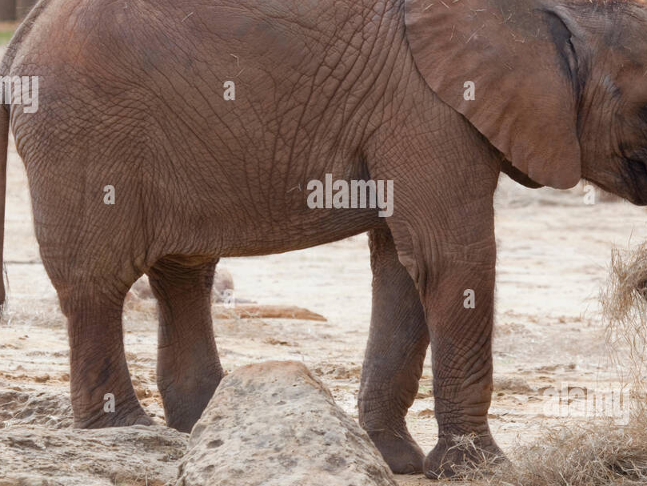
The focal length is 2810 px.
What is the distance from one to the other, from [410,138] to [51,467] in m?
2.61

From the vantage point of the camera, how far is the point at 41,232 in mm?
12519

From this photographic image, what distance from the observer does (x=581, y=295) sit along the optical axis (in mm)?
22239

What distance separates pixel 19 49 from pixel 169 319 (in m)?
1.81

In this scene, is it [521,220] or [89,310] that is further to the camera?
[521,220]

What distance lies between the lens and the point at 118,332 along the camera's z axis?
12.7m

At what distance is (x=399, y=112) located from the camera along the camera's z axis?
12278mm

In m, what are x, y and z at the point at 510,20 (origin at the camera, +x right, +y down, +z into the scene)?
(0.83, -0.98, 12.44)

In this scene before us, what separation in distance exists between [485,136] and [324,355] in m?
6.02

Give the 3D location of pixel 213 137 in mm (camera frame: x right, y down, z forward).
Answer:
(-486, -465, 12383)

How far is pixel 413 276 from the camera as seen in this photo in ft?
40.2

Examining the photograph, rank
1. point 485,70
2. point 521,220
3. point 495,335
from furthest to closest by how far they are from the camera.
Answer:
point 521,220
point 495,335
point 485,70

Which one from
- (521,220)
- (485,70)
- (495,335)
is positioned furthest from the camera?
(521,220)

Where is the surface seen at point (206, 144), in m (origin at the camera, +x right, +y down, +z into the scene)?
(-0.51, -0.43, 12.39)

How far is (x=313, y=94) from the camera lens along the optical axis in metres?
12.4

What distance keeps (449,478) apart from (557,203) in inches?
602

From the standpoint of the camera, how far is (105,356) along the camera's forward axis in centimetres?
1263

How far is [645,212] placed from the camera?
27203 mm

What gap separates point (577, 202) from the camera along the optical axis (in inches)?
1089

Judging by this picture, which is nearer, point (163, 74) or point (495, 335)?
point (163, 74)

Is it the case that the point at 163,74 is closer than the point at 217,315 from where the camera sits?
Yes

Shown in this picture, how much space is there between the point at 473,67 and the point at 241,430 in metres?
2.71

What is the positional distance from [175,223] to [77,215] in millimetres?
438
